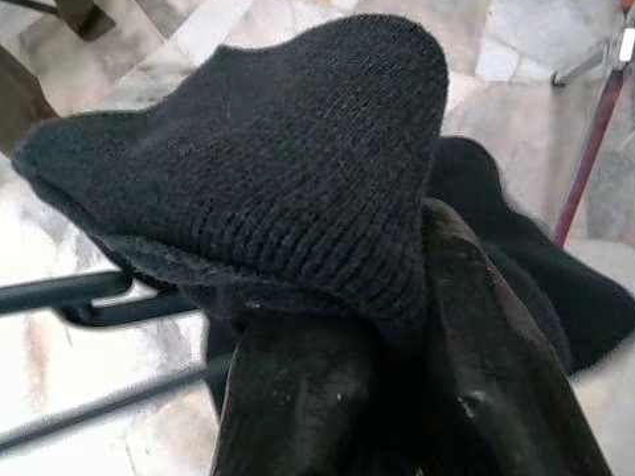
How far into the scene is the point at (54, 168), counting from the camera? Approx. 78 millimeters
depth of the point at (568, 105) Approx. 967 millimeters
Checking: how far is the point at (552, 39) from my camera right now? Approx. 1031 millimeters
For the point at (183, 20) and the point at (410, 62), whose distance to the camera is larger? The point at (183, 20)
Between the point at (261, 27) and the point at (599, 185), which is further from where the shot was taken? The point at (261, 27)
Measure the straight-line distance from the point at (410, 62) to the point at (568, 105). Approx. 1022 millimeters
